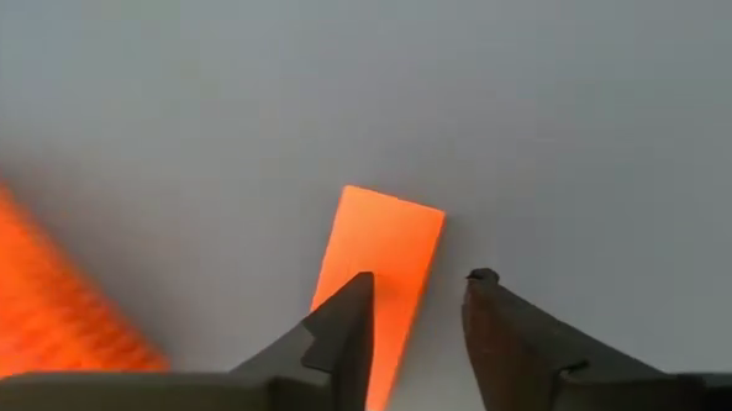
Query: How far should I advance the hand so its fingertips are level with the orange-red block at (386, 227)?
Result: 0.7 cm
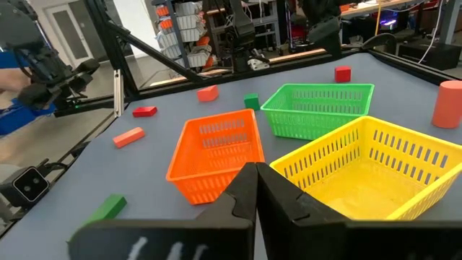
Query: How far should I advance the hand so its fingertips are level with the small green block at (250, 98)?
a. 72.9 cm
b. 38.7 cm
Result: b. 38.7 cm
